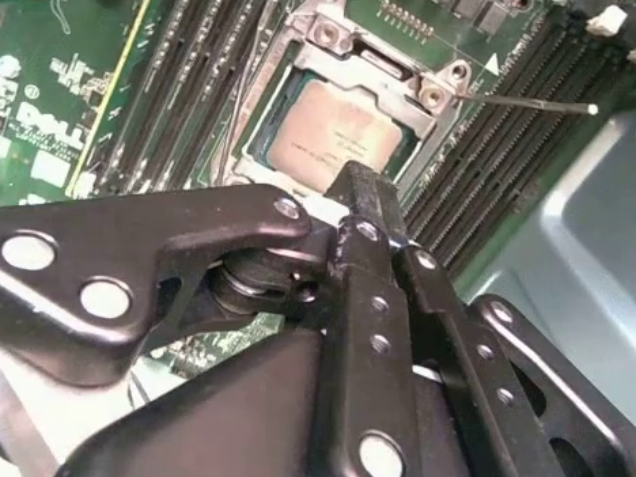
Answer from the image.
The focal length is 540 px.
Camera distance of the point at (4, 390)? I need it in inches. 2.6 in.
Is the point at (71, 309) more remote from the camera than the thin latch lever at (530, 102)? No.
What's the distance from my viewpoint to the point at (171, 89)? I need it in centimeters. 20.5 cm.
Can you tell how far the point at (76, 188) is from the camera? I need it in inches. 8.1 in.
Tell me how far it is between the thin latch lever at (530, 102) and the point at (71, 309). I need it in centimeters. 19.1 cm.
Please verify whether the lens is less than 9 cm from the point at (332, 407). Yes.
